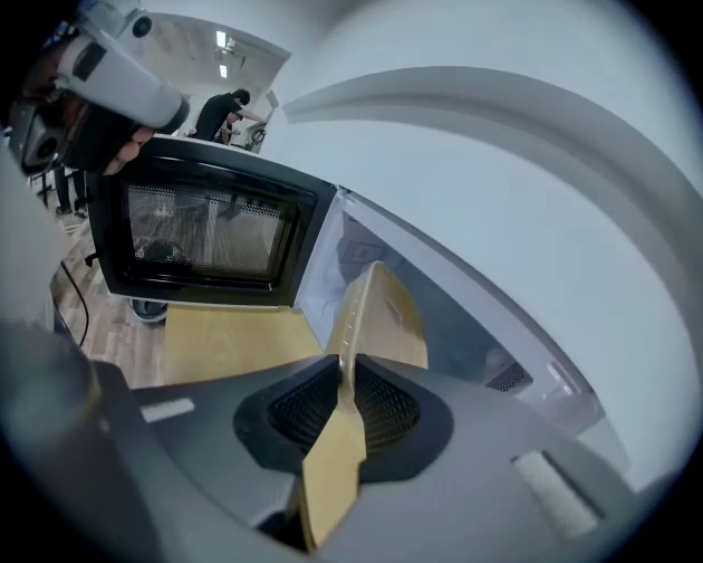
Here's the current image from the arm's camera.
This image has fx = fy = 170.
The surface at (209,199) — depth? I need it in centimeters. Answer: 15.8 centimetres.
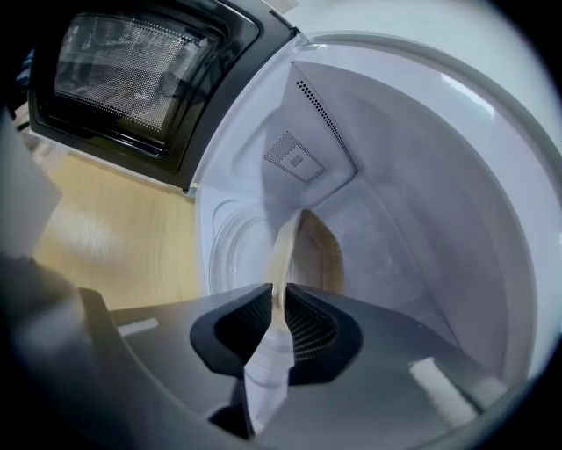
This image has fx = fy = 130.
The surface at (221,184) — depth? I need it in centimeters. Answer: 18.0 centimetres.
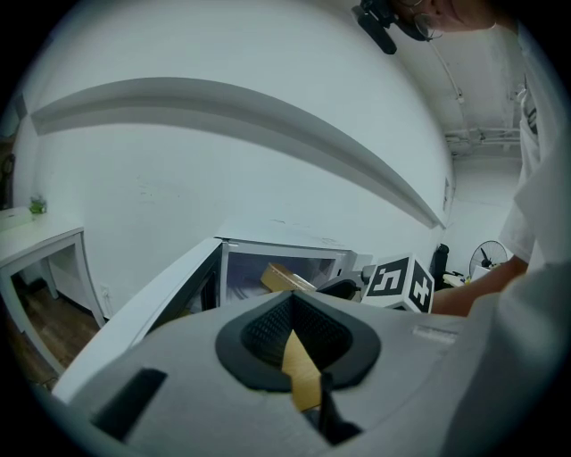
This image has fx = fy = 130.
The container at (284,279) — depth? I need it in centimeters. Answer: 27.7 centimetres.
